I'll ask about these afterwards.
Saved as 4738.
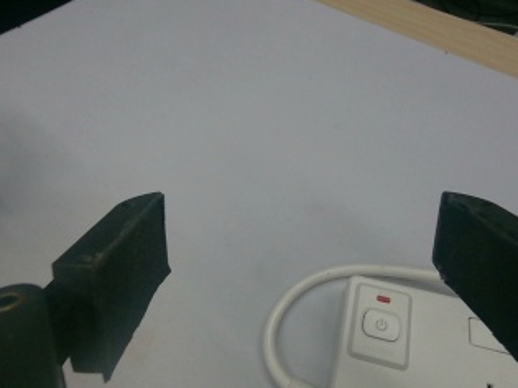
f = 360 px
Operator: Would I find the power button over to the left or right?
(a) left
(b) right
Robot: (b)
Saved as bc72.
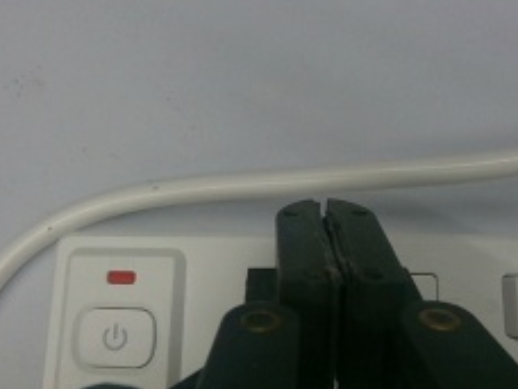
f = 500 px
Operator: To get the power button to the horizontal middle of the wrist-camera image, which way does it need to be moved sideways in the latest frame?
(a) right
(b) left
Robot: (a)
